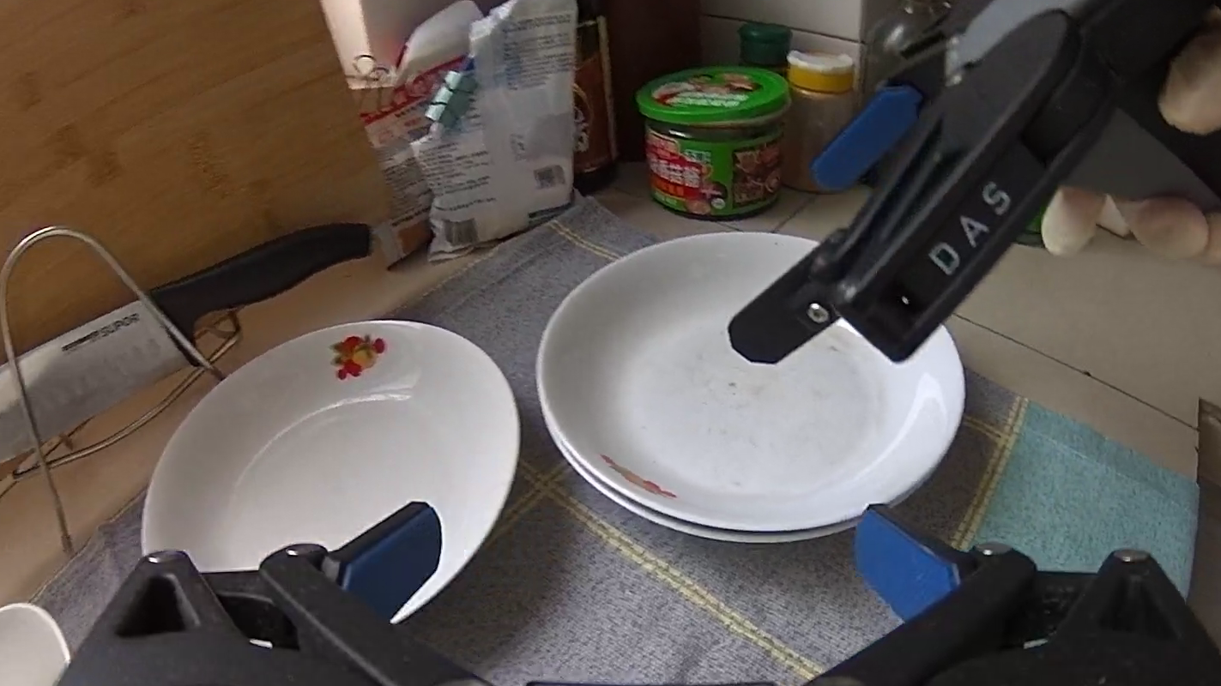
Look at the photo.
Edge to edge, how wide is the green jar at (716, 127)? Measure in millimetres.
89 mm
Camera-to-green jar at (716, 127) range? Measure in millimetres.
377 mm
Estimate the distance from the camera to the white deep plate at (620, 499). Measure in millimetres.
218 mm
